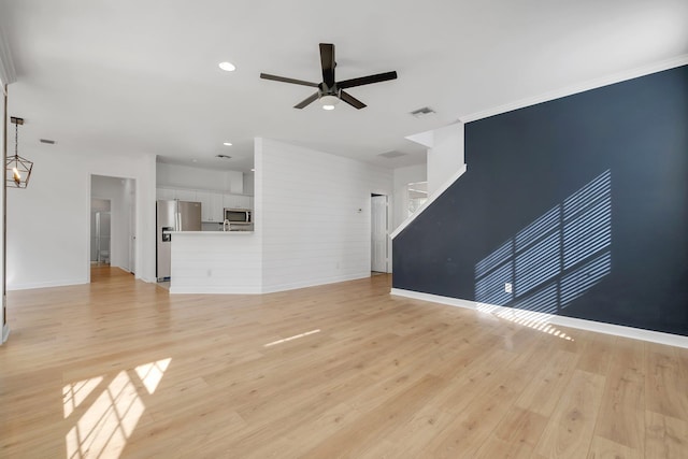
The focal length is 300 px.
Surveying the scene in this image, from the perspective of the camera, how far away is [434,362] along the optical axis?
2.66 m

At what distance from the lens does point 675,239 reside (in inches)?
120

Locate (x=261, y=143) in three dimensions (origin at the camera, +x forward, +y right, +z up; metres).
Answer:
(5.43, -1.47, 1.54)

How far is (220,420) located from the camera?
1845mm

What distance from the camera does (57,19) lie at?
2.41 metres

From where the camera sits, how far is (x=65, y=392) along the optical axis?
216 cm

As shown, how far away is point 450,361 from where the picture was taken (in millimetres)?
2686

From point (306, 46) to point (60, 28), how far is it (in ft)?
6.64

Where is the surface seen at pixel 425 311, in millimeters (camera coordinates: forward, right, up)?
(4320, 1157, -1165)

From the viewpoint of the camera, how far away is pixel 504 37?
265 centimetres

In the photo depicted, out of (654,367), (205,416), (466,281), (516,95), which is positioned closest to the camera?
(205,416)

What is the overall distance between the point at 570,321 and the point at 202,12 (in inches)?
191

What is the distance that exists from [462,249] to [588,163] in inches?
72.2

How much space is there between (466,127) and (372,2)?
287cm

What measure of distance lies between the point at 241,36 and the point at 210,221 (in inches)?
234

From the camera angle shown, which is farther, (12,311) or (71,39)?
(12,311)

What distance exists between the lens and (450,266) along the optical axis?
4719 mm

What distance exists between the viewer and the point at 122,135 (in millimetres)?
5309

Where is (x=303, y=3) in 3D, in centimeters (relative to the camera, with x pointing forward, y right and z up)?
(225, -30, 168)

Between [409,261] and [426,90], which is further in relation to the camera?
[409,261]

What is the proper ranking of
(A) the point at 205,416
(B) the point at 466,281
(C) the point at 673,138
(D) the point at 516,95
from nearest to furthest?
1. (A) the point at 205,416
2. (C) the point at 673,138
3. (D) the point at 516,95
4. (B) the point at 466,281

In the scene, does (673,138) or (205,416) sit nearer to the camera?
(205,416)

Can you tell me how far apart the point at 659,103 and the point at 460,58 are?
2.17 meters
